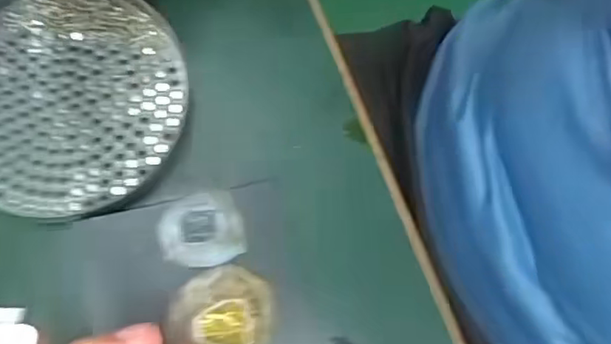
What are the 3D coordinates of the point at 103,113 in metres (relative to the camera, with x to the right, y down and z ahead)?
(-0.095, -0.027, 0.263)

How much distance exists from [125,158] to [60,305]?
68 mm

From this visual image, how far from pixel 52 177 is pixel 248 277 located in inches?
3.92

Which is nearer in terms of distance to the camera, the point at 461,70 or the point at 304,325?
the point at 304,325

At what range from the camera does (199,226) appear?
0.248 meters

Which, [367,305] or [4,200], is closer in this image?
[4,200]

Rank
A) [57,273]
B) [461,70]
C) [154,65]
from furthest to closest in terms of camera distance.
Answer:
[461,70]
[154,65]
[57,273]

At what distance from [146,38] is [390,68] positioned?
28.0cm

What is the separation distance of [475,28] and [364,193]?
18.8 centimetres

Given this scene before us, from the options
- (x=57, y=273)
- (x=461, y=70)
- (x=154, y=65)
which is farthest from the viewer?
(x=461, y=70)

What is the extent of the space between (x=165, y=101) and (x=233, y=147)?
41mm

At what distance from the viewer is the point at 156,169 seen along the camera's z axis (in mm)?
260

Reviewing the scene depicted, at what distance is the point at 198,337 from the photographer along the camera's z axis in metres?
0.228

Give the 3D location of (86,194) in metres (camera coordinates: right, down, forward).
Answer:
(-0.098, 0.010, 0.253)

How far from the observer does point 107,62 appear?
269 millimetres

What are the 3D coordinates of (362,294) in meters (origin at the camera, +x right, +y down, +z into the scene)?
(0.026, 0.058, 0.290)

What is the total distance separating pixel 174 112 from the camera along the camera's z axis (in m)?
0.268

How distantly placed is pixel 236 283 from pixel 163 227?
38 millimetres

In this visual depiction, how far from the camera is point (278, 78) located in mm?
304

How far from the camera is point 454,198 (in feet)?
1.307

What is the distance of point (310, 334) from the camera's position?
265 mm

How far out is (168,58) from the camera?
273 mm
